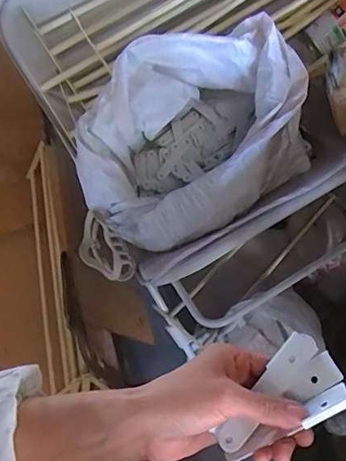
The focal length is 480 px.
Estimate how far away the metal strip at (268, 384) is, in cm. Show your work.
Edges: (310, 336), (220, 446)
True span: about 10.3 cm
Apparent span = sqrt((310 - 220)^2 + (446 - 336)^2) = 142 px
Depth = focal length * true span / apparent span = 480 * 10.3 / 142 = 34.8 cm
